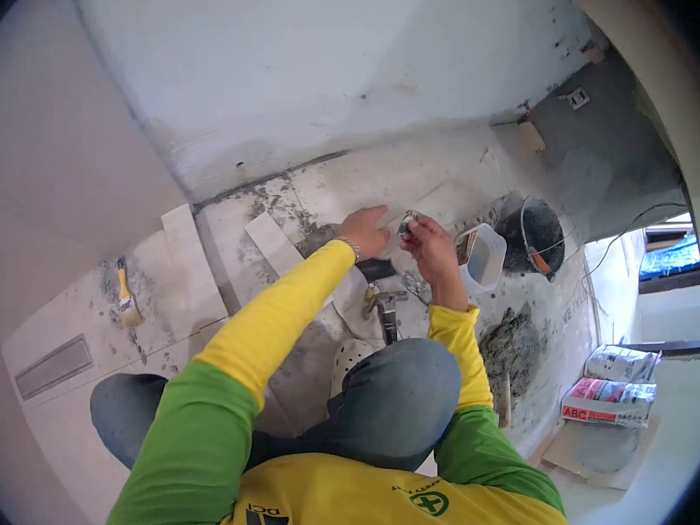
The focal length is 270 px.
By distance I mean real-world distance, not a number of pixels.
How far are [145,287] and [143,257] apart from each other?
79 mm

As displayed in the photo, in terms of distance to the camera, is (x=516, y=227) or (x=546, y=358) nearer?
(x=516, y=227)

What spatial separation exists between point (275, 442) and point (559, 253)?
3.318 ft

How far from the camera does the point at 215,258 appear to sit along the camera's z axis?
2.050 feet

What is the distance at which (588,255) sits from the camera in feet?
3.519

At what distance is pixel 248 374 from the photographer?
24.6cm

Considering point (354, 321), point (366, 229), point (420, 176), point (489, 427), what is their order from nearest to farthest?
1. point (489, 427)
2. point (366, 229)
3. point (354, 321)
4. point (420, 176)

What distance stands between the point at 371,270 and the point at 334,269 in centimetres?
27.5

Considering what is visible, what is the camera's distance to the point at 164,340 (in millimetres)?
545

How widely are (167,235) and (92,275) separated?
12.53 inches

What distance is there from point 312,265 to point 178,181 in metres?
0.372

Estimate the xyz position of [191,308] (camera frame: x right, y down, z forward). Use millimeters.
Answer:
(-361, 105, 539)

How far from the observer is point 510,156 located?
0.954m

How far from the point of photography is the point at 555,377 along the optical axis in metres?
0.855

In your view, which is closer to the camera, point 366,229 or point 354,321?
point 366,229

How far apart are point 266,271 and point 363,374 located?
0.411m

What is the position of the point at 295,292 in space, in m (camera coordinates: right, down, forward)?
(-0.065, 0.036, 0.323)

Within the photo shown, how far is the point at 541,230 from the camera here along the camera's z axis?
0.777 meters

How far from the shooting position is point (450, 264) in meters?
0.419

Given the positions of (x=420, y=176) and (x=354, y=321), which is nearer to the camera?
(x=354, y=321)

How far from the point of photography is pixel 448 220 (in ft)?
2.654

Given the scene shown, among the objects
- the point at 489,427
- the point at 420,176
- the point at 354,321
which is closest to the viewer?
the point at 489,427

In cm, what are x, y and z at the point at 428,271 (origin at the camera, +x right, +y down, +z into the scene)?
(13.4, 1.5, 45.3)
